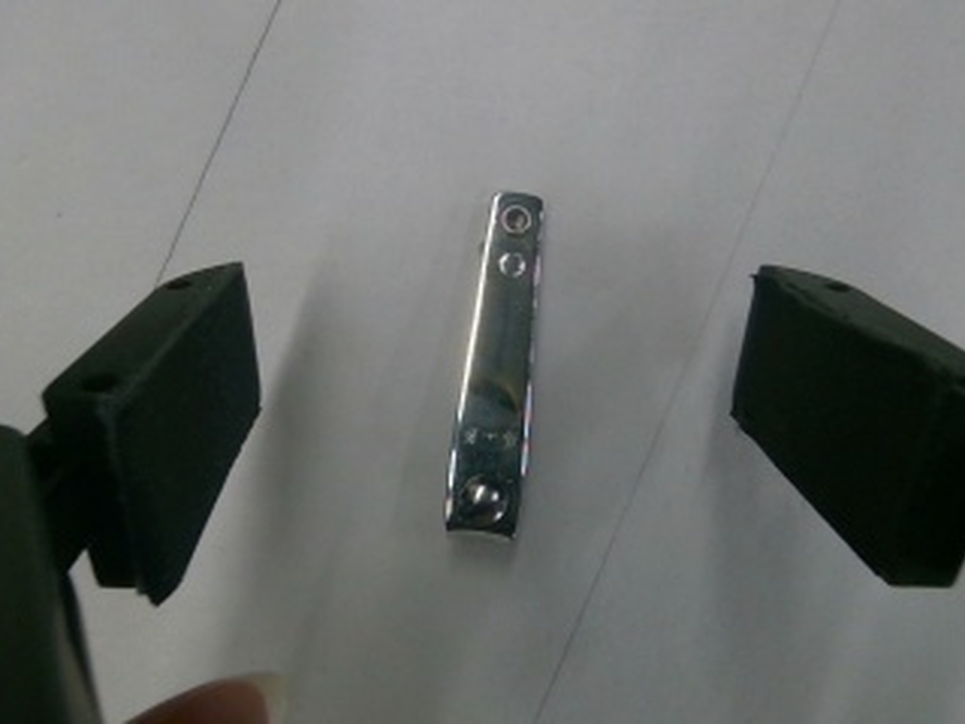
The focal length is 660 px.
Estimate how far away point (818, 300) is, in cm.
8.6
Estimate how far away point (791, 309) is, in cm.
8.9
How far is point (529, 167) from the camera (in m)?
0.115
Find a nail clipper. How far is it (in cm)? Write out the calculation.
Location: (499, 369)
Edges: (481, 533), (514, 194)
Span in the image = √((514 − 481)² + (533 − 194)²) = 341 px
Actual span ≈ 5.7 cm
Depth = focal length × actual span / span in the image = 660 × 5.7 / 341 = 11.0 cm
